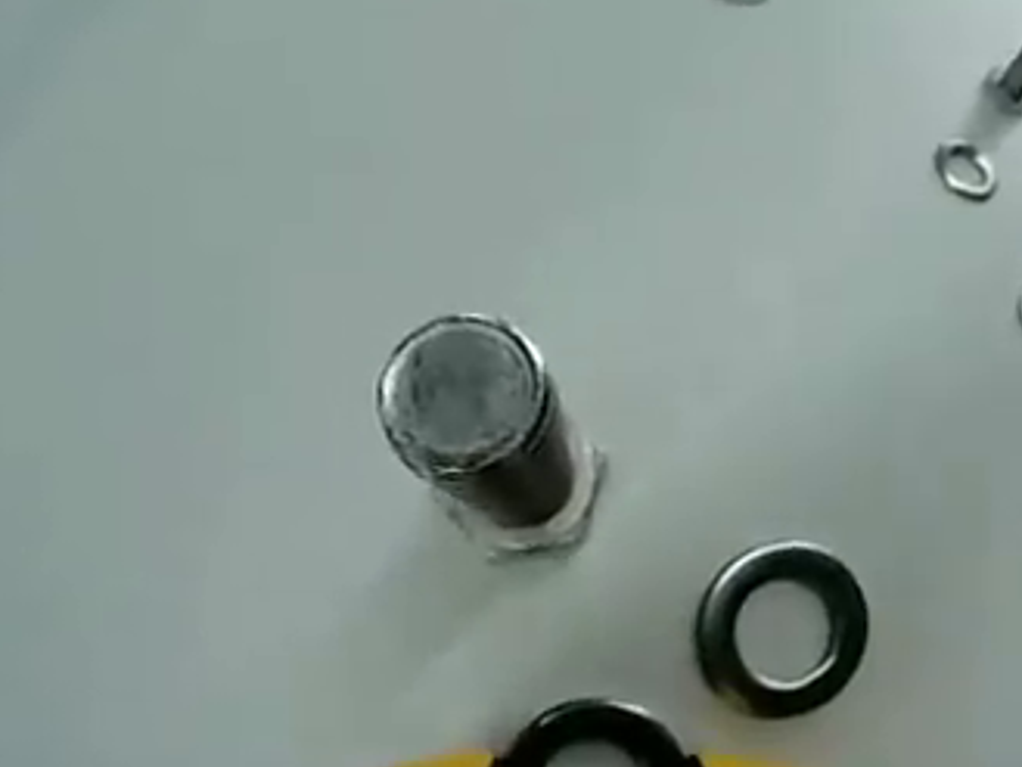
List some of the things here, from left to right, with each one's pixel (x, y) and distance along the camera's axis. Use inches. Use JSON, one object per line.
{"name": "small metal bolt", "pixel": [464, 402], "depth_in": 2.7}
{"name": "small metal washer", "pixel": [961, 166], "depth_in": 5.8}

